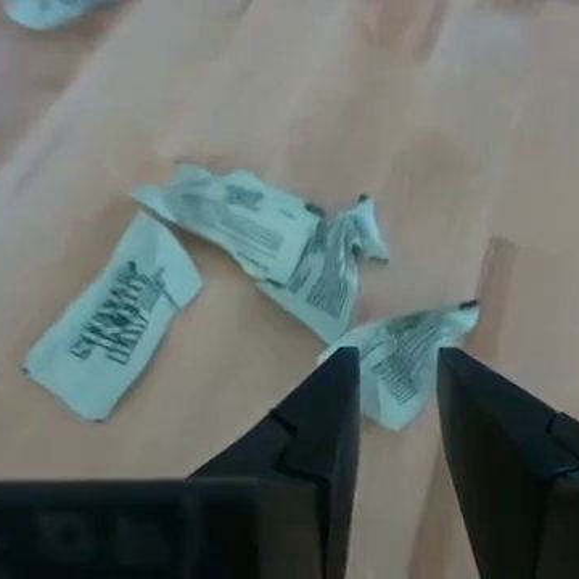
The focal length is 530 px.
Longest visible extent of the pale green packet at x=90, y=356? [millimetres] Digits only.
57
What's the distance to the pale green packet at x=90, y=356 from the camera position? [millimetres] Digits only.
155
